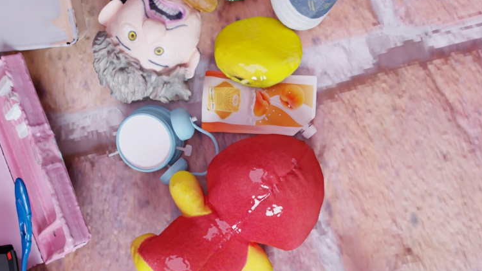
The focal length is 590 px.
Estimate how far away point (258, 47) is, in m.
0.610
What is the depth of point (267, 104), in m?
0.622
